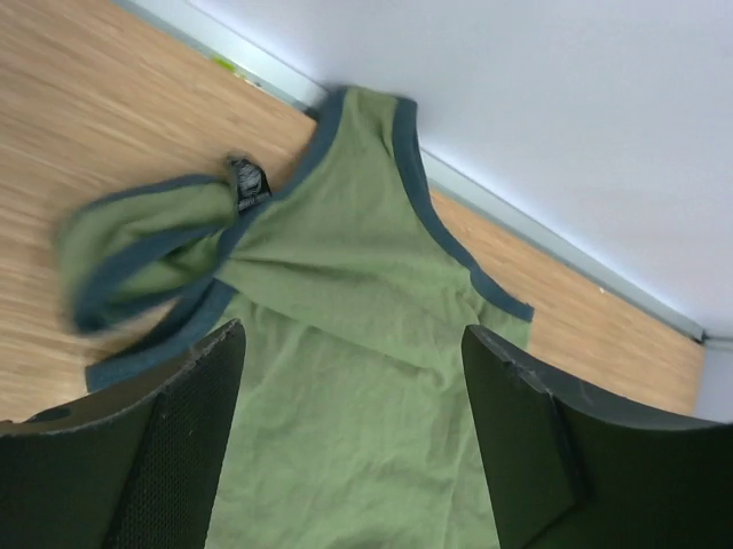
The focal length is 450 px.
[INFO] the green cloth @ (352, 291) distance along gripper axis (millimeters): 150
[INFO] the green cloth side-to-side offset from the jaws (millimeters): left 8
